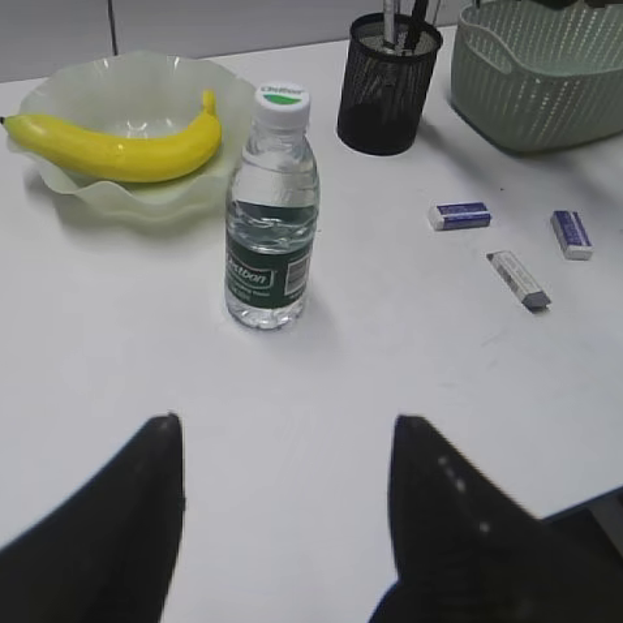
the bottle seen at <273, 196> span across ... 5.4 centimeters
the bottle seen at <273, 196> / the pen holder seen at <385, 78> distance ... 24.7 centimeters
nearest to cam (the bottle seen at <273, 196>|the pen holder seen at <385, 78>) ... The bottle
